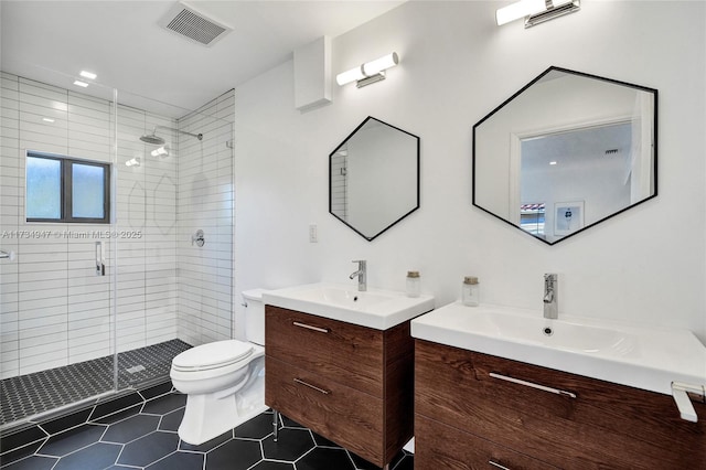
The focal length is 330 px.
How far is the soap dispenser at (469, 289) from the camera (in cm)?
149.7
